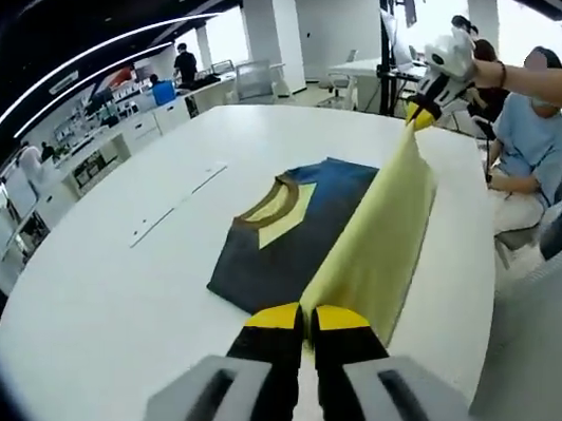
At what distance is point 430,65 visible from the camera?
0.250 meters

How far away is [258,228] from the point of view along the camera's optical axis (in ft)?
1.113

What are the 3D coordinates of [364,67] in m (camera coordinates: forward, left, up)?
(1.819, -0.817, 1.478)

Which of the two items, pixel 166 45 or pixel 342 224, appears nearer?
pixel 342 224

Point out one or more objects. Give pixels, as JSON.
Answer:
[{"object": "big round white table", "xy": [102, 311]}]

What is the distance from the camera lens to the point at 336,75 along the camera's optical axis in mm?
2624

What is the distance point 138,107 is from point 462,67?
3.124 metres

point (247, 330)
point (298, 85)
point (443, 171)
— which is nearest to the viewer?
point (247, 330)

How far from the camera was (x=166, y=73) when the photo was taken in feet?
16.938

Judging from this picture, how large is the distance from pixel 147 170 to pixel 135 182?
6.2cm

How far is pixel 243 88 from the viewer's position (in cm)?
253.9

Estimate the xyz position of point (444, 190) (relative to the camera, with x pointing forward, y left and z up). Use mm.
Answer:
(329, -297, 38)

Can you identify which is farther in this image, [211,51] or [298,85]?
[211,51]

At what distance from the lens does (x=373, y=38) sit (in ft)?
10.759

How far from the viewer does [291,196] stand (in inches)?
15.04

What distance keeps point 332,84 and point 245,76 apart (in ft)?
3.961

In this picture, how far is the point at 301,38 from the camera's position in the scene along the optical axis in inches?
160.99

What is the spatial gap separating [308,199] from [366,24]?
16.372ft
